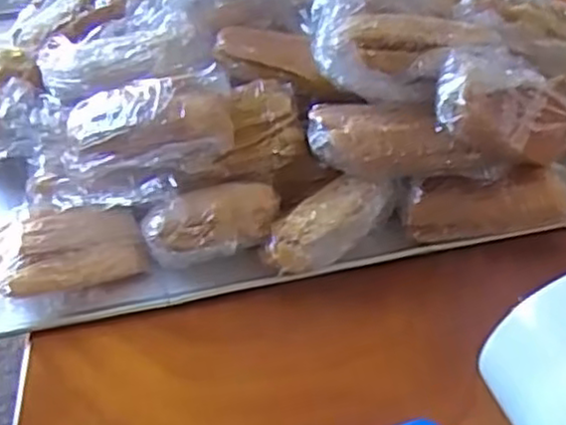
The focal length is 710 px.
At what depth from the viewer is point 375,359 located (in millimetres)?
348

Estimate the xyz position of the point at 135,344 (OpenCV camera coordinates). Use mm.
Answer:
(-73, 65, 354)

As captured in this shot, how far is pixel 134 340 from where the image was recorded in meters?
0.356

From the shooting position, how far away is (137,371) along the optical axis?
34.3 cm

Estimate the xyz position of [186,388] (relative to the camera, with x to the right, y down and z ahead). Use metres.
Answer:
(-0.045, 0.082, 0.336)

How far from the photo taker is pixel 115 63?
0.398 m

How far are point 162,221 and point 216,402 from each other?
0.322ft

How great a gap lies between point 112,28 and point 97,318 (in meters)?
0.163

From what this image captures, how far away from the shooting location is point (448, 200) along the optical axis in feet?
1.276

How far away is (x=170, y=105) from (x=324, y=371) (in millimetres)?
155

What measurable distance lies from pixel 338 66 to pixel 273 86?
0.142ft

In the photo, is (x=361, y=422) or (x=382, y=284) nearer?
(x=361, y=422)

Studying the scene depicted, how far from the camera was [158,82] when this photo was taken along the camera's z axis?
37.3cm

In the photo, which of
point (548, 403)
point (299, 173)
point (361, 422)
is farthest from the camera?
point (299, 173)

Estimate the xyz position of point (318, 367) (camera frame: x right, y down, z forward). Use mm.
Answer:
(17, 74, 347)

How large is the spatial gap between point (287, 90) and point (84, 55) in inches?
4.66

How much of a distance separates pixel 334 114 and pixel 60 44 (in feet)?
0.542

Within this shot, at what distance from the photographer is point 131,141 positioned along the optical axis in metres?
0.369

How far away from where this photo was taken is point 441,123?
0.360m

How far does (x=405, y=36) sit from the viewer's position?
36.7 centimetres

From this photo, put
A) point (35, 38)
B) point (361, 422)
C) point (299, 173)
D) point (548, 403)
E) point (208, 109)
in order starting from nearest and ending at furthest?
point (548, 403) < point (361, 422) < point (208, 109) < point (299, 173) < point (35, 38)

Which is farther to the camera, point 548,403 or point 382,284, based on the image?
point 382,284
